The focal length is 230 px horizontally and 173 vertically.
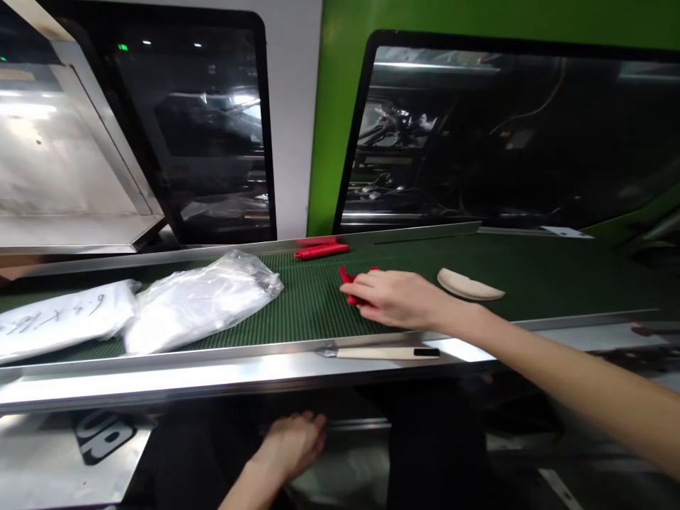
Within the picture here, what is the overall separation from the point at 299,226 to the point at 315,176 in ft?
0.54

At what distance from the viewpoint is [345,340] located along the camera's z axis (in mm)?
317

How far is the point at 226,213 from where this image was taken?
72.3 cm

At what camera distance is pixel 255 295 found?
0.39 meters

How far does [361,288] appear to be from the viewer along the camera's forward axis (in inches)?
11.59

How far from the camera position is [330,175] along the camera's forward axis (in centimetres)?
52.8

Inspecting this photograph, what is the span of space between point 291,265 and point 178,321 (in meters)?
0.24

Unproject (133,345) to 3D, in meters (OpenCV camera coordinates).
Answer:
(-0.307, 0.179, 0.290)

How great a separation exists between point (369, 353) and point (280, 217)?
17.08 inches

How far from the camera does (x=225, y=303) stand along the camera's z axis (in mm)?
367

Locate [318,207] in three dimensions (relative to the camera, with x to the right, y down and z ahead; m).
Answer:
(-0.059, -0.166, 0.585)

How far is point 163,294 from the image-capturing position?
0.36 meters

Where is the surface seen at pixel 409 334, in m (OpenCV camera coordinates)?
(0.095, 0.150, 0.337)

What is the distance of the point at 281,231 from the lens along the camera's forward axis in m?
0.59

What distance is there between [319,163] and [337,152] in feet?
0.16

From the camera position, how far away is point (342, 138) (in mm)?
477
